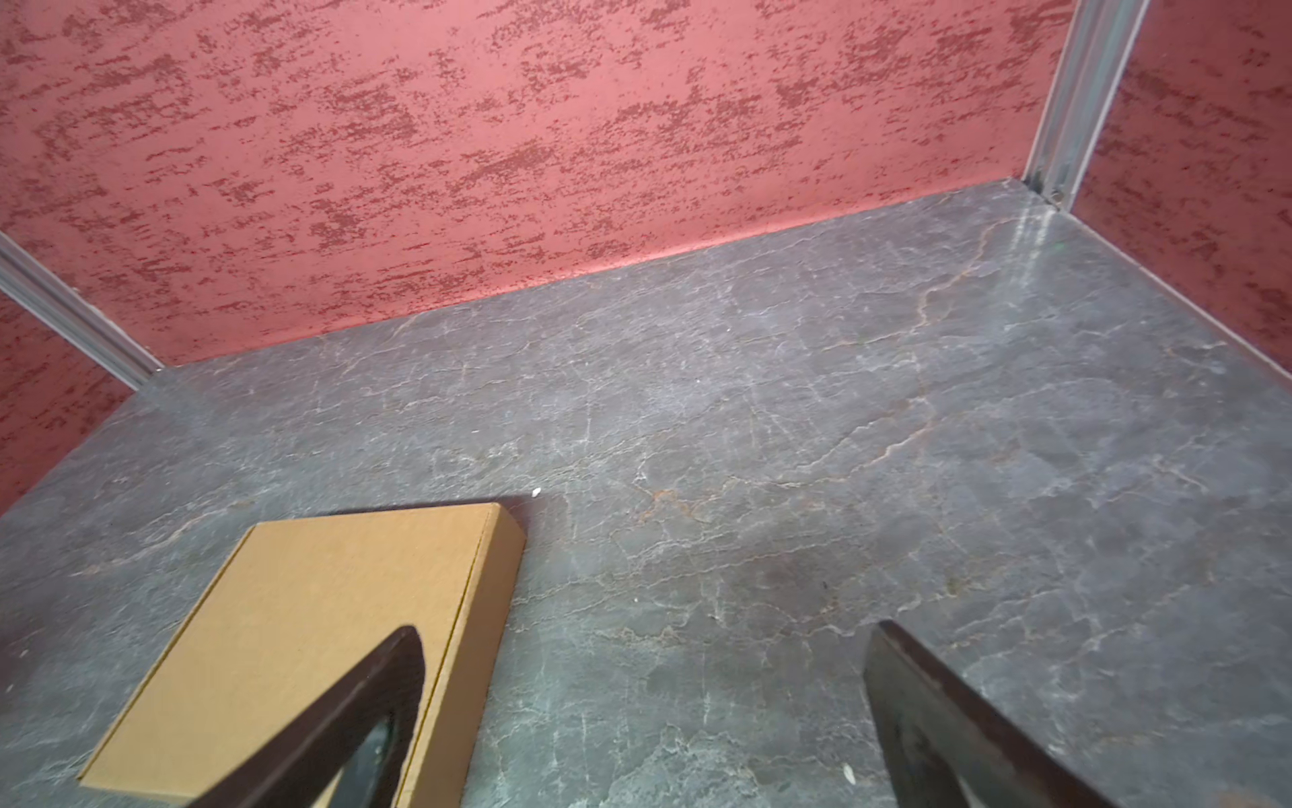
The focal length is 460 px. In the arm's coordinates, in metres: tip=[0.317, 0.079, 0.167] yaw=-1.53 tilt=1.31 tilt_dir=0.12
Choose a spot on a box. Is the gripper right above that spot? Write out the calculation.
Box: at (320, 584)
Going straight down, the gripper lands at: (733, 791)
Offset right in the image ≈ -0.234 m
Offset up in the image ≈ 0.099 m
Image right, in the arm's axes = (cos(yaw), sin(yaw)) = (cos(-1.53), sin(-1.53)) = (0.041, -0.999)
Image up, in the arm's axes = (-sin(yaw), cos(yaw)) = (0.999, 0.041)
Move = offset right · image right + offset up · image up = -0.234 · (0.041, -0.999) + 0.099 · (0.999, 0.041) = (0.089, 0.238) m
Target = tip + move = (0.317, 0.079) + (0.089, 0.238) = (0.406, 0.317) m
Length of the move = √(0.089² + 0.238²) = 0.254 m
Lined up (within 0.02 m)? 0.254 ≥ 0.02, so no
